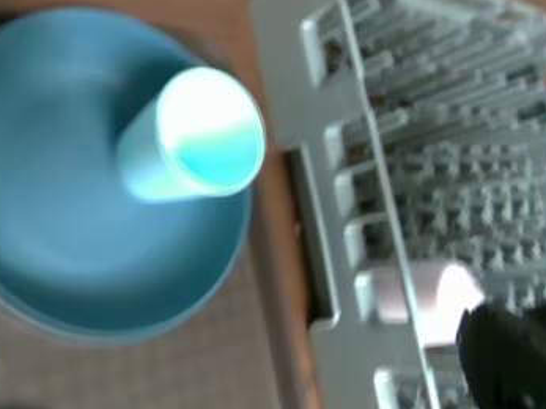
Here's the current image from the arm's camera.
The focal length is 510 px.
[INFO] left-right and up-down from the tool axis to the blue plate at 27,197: 117 mm left; 91 mm down.
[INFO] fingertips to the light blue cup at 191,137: 263 mm.
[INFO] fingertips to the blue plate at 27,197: 247 mm.
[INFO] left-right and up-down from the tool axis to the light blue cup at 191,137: 19 mm left; 75 mm down.
